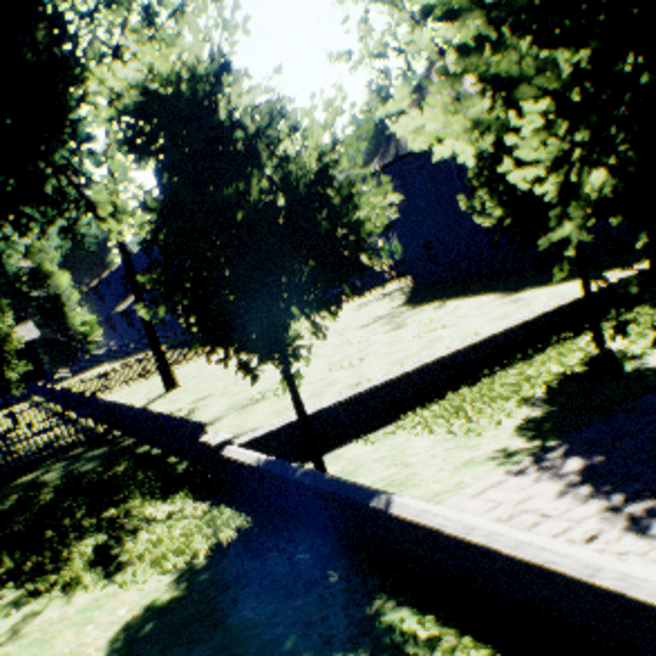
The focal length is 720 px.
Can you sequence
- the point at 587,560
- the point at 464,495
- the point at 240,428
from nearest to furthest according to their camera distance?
the point at 587,560 → the point at 464,495 → the point at 240,428

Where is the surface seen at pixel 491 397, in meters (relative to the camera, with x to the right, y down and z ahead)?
(3.18, 1.47, 14.29)

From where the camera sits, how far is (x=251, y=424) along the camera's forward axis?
19.2 meters

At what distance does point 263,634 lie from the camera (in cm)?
767

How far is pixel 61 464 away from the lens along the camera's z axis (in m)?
22.4

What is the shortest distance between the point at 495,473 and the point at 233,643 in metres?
4.67

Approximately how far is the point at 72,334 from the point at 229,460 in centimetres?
6034

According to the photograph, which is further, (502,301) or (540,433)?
(502,301)

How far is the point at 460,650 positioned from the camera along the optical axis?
6.31m

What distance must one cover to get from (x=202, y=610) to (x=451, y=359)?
30.0 feet

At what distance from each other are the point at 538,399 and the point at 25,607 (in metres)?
9.60

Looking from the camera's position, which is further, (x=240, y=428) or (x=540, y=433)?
(x=240, y=428)

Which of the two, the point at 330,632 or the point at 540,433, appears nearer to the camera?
the point at 330,632

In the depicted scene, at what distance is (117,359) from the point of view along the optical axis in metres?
70.9

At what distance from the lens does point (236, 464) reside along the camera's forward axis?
42.6 ft

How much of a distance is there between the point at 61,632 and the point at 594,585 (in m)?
7.32

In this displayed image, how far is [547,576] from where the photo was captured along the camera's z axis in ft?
19.7

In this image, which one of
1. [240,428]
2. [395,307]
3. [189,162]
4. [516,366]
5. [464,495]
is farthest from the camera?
[395,307]

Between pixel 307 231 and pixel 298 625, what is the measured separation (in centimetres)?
600

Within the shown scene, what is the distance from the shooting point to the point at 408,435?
13.7 meters

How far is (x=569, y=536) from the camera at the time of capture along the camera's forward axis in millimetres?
7899

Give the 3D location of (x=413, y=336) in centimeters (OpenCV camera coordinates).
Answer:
(285, 49, 2507)

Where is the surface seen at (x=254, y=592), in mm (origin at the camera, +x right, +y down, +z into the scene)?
(-961, 3441, 8822)
